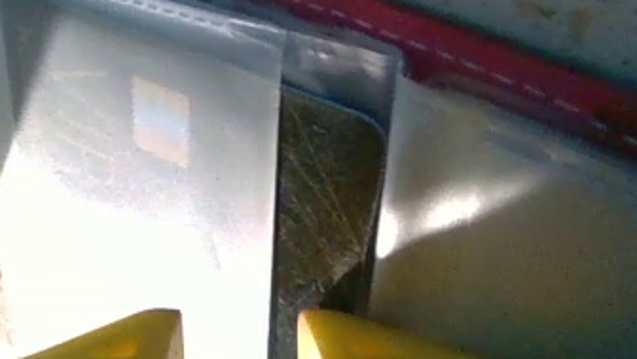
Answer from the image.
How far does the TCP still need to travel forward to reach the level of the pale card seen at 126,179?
1.6 cm
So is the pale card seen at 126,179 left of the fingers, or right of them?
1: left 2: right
1
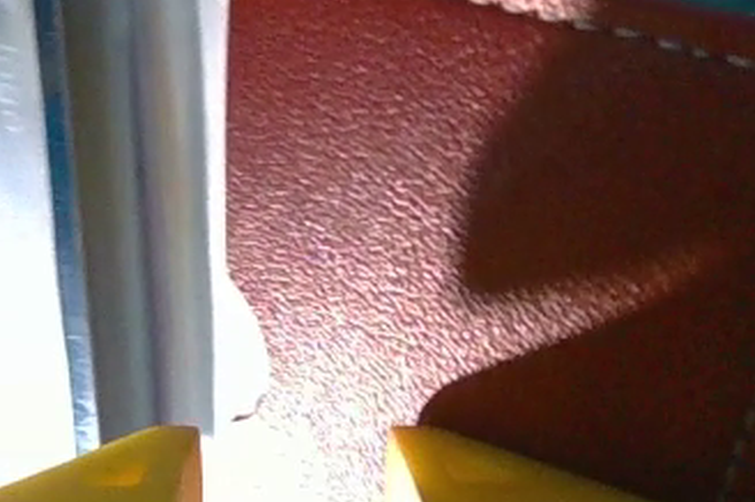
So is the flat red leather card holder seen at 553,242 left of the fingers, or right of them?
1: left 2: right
2
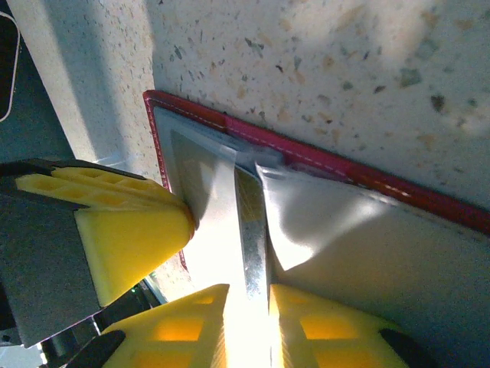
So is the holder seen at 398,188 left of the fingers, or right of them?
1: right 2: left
1
